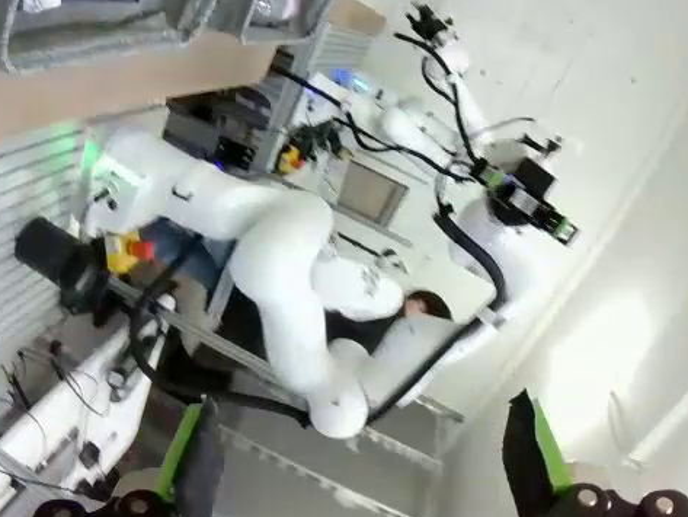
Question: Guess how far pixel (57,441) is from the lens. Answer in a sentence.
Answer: The camera sees pixel (57,441) at a depth of 0.89 meters.

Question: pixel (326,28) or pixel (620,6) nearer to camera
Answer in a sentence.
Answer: Out of pixel (326,28) and pixel (620,6), closest to the camera is pixel (326,28).

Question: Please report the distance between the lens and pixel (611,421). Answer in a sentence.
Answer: From the lens, pixel (611,421) is about 2.24 meters away.

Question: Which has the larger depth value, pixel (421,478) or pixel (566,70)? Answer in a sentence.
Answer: Measured from the camera, the farther of pixel (421,478) and pixel (566,70) is pixel (421,478).

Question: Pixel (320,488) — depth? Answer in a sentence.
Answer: From the viewpoint of this photo, pixel (320,488) is 3.19 meters away.

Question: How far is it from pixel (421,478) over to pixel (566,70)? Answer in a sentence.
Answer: Measured point to point, pixel (421,478) and pixel (566,70) are 2.96 meters apart.

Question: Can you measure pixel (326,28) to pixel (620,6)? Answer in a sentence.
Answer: The real-world distance between pixel (326,28) and pixel (620,6) is approximately 2.25 meters.

